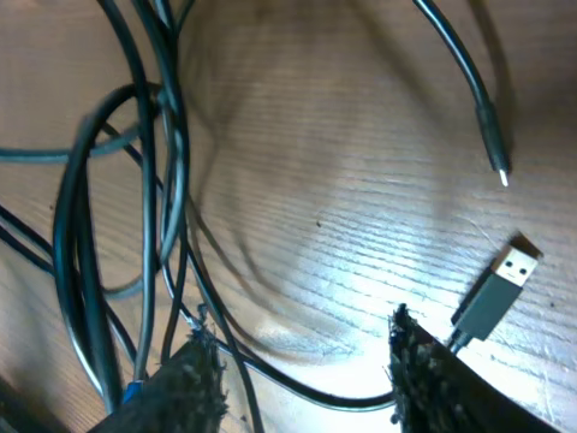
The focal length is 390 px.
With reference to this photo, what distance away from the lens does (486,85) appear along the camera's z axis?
0.149 meters

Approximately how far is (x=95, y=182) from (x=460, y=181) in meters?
0.250

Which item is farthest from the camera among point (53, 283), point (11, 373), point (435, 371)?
point (11, 373)

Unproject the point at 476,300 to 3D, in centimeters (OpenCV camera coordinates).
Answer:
(7.8, 3.4, 15.9)

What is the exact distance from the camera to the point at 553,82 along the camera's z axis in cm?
13.8

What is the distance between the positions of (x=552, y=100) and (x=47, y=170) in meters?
0.346

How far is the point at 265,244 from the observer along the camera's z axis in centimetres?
21.6

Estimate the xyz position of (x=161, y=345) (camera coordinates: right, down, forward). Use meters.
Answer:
(-0.089, 0.091, 0.274)

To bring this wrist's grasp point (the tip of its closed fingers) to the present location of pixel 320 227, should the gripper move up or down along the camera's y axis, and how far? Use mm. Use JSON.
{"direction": "up", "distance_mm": 29}

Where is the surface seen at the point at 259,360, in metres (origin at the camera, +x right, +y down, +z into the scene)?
(-0.017, 0.084, 0.230)

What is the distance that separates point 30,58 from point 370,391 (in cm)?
34.9

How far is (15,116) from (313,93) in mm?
291

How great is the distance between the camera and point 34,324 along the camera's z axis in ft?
1.216

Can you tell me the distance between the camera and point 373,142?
0.576 ft

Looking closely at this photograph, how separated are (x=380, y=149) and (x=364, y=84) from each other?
30 millimetres

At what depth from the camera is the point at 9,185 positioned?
0.359 meters

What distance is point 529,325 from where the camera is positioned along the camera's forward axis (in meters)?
0.153

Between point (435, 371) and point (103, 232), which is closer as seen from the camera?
point (435, 371)

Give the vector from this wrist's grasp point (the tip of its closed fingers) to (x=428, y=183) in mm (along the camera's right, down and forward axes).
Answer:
(59, -49, 71)

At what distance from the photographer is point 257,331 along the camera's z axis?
22.7cm

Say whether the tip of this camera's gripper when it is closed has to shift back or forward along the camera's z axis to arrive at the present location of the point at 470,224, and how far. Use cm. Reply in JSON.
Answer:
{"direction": "forward", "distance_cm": 6.4}

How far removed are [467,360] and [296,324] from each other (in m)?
0.086

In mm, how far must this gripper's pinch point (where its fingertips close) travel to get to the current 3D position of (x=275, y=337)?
130

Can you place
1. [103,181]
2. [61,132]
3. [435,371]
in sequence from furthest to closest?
[61,132] > [103,181] > [435,371]

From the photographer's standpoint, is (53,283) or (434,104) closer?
(434,104)

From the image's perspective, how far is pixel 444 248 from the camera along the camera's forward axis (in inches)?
6.53

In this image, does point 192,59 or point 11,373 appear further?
point 11,373
